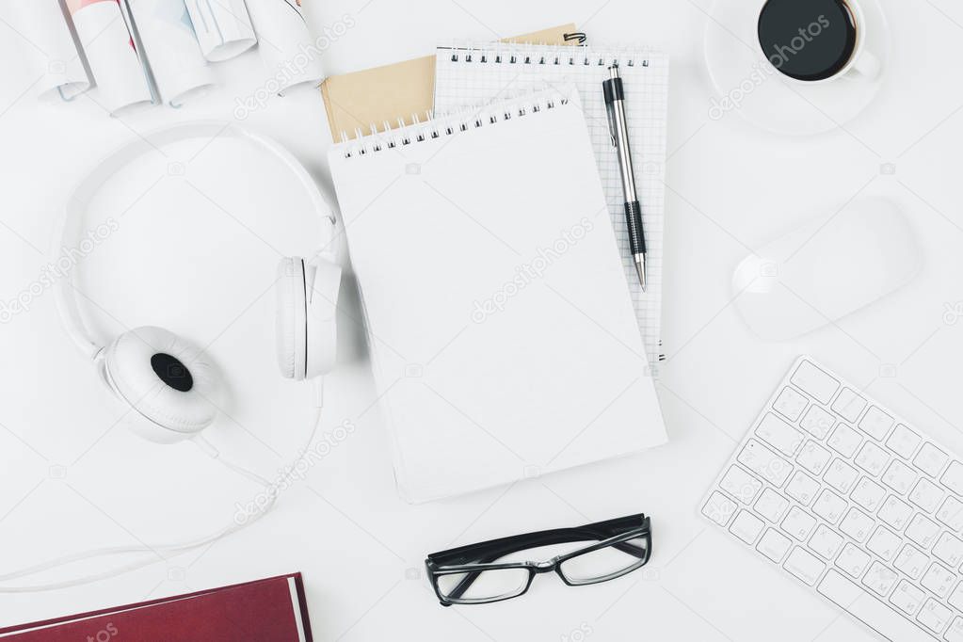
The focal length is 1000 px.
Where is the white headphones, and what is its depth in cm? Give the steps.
Pixel: (177, 361)
Opposite edges: (122, 398), (316, 187)
Size in pixels = √((316 - 122)² + (398 - 187)²) = 287 px
True size ≈ 15.8 cm
Distance = focal length · true size / size in pixels = 1000 · 15.8 / 287 = 55.1 cm
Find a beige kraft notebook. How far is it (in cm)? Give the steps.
Pixel: (398, 89)
Opposite edges: (329, 115), (575, 28)
Size in pixels = √((575 - 329)² + (115 - 28)²) = 261 px
True size ≈ 16.0 cm
Distance = focal length · true size / size in pixels = 1000 · 16.0 / 261 = 61.3 cm
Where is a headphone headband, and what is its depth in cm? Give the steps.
Pixel: (126, 157)
Opposite edges: (53, 259), (280, 145)
Size in pixels = √((280 - 53)² + (259 - 145)²) = 254 px
True size ≈ 15.1 cm
Distance = focal length · true size / size in pixels = 1000 · 15.1 / 254 = 59.4 cm
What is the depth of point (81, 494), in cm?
61.0
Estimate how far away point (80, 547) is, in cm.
61.0
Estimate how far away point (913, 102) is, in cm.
64.4
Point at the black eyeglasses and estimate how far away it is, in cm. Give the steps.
Pixel: (517, 576)
Opposite edges: (430, 581), (650, 540)
Size in pixels = √((650 - 430)² + (581 - 540)²) = 224 px
True size ≈ 13.9 cm
Distance = focal length · true size / size in pixels = 1000 · 13.9 / 224 = 62.1 cm
